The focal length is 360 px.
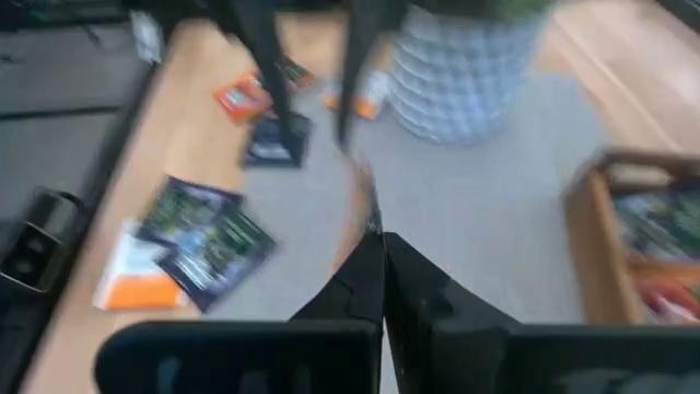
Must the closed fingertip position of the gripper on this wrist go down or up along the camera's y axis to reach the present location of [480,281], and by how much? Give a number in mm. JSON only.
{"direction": "down", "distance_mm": 48}

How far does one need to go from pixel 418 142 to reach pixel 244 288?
0.216 metres

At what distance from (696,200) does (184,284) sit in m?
0.391

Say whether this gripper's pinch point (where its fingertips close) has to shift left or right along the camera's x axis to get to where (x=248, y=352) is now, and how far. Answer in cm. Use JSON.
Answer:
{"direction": "left", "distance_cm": 2.0}

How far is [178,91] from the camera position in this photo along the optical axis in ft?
1.434

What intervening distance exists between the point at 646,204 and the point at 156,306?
0.381 metres

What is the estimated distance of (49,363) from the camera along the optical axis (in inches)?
9.82

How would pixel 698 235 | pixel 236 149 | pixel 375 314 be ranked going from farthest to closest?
pixel 236 149 → pixel 698 235 → pixel 375 314

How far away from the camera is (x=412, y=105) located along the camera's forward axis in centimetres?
33.8

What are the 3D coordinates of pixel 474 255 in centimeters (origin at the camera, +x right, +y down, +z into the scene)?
(10.1, 4.8, 28.5)

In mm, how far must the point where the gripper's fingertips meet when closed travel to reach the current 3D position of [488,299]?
189

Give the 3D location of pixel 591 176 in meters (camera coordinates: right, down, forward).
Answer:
(0.186, -0.014, 0.270)

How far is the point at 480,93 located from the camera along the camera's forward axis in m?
0.305

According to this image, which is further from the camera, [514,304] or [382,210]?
[382,210]

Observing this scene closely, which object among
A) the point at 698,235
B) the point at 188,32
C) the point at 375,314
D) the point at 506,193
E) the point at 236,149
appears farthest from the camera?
the point at 188,32

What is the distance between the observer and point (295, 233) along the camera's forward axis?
305mm

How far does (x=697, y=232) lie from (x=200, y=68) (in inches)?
20.81

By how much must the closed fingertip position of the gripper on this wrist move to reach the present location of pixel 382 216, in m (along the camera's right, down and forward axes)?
(0.018, -0.001, 0.203)

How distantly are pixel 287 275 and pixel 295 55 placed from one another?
31.8 cm

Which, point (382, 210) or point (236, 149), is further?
point (236, 149)

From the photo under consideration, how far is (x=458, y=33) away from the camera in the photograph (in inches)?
10.42

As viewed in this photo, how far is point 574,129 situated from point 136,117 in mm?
485

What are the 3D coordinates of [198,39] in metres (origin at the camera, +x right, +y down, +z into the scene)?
(-0.219, -0.226, 0.513)

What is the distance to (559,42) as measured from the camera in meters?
0.464

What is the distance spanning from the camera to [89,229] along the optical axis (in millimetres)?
318

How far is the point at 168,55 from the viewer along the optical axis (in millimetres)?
490

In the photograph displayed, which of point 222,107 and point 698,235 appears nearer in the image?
point 698,235
